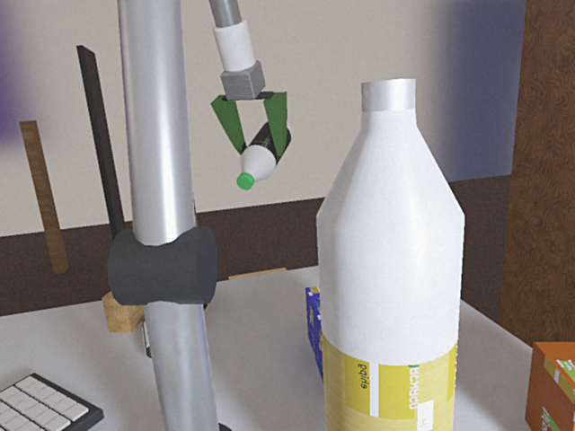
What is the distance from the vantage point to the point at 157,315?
0.280 meters

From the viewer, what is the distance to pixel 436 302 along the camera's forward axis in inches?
8.97

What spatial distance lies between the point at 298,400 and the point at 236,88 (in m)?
0.483

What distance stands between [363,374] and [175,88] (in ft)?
0.707

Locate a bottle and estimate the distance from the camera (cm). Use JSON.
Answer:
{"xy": [260, 157], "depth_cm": 73.5}

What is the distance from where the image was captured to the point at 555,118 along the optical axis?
730 millimetres

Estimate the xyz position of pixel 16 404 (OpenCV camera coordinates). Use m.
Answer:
(-0.283, 0.198, 0.430)

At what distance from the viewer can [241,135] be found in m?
0.775

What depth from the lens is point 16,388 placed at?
45.9 cm

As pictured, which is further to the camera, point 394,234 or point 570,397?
point 570,397

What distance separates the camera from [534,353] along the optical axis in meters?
0.365

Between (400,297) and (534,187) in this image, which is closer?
(400,297)

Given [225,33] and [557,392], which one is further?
[225,33]

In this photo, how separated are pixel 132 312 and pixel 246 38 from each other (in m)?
0.446

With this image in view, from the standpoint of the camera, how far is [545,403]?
1.140 ft

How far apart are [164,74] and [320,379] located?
1.174ft

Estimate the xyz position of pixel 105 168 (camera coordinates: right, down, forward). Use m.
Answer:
(-1.033, -0.268, 2.339)

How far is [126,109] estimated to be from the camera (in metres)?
0.272
